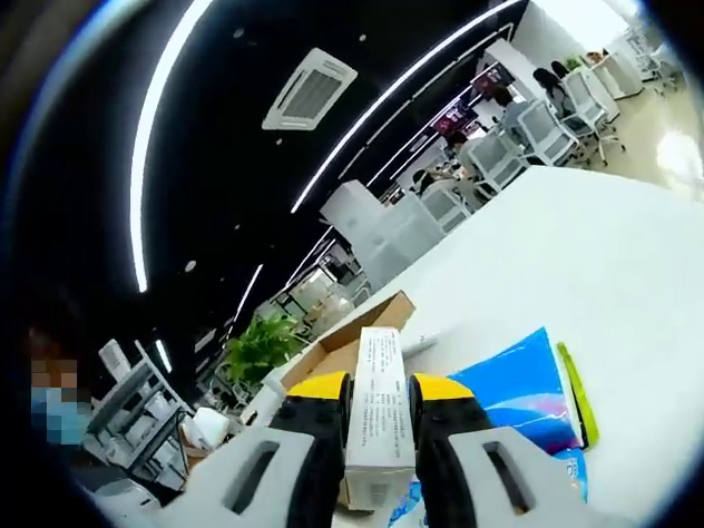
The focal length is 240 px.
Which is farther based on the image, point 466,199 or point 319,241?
point 319,241

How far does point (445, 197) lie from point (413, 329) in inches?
87.53

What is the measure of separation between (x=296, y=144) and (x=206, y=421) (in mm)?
3124

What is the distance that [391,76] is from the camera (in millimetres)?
2528

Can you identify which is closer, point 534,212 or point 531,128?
point 534,212

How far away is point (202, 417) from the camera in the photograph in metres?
0.296

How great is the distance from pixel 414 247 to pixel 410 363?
0.728 metres

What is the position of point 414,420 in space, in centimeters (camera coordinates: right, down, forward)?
(2.4, 6.3, 7.7)

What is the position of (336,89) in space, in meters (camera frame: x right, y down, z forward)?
(-0.208, -1.962, 2.114)

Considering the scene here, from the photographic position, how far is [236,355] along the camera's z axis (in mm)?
778

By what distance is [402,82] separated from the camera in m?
2.835

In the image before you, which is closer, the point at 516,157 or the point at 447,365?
the point at 447,365

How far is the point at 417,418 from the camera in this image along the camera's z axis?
2.99 inches

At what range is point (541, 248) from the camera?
0.966ft

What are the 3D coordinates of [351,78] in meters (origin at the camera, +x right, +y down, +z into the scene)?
(-0.051, -2.102, 2.055)

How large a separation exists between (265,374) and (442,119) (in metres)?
3.364

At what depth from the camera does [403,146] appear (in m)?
4.086

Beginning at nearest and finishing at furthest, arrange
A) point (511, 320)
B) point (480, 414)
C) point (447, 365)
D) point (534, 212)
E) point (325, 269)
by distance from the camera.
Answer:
point (480, 414) → point (511, 320) → point (447, 365) → point (534, 212) → point (325, 269)

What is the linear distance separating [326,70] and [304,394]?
8.545 feet

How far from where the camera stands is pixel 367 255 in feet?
3.934

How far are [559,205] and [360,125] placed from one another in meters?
3.661

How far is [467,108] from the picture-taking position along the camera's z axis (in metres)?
2.374

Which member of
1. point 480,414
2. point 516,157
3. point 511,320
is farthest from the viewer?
point 516,157
